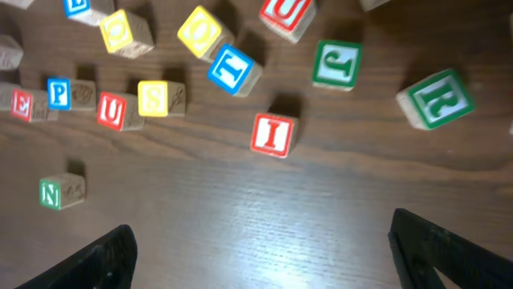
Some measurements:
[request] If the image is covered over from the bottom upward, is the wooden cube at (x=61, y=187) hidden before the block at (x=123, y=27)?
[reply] yes
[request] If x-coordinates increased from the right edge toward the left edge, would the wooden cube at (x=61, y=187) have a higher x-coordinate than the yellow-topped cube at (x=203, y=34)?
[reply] yes
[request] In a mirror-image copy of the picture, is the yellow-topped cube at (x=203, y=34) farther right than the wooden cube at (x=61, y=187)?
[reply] no
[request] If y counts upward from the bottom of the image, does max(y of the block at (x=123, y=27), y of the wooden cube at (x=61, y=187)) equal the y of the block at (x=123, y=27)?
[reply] yes
